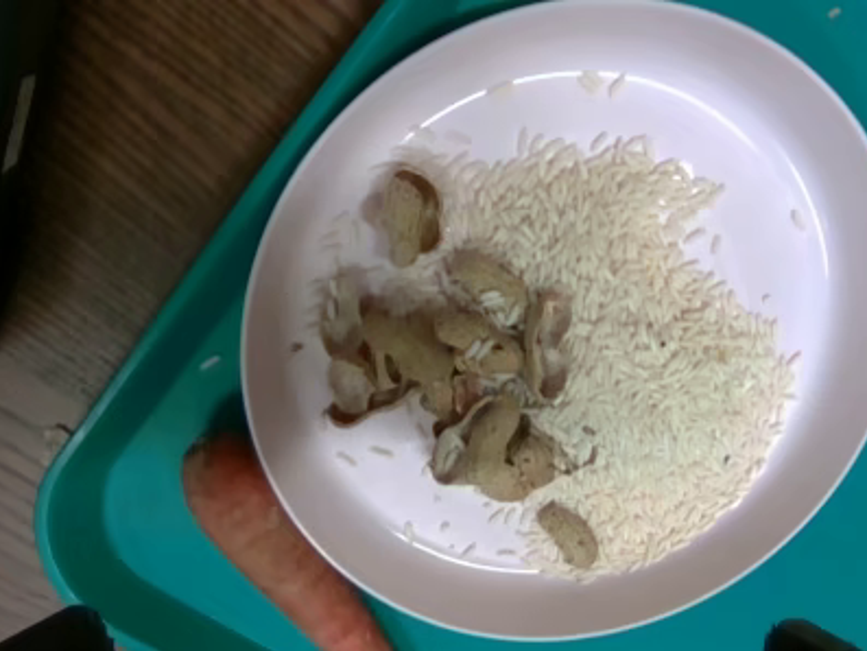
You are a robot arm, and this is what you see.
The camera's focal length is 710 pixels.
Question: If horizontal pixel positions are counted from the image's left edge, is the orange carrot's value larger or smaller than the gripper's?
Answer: Smaller.

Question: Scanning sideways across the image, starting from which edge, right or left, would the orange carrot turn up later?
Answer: Right.

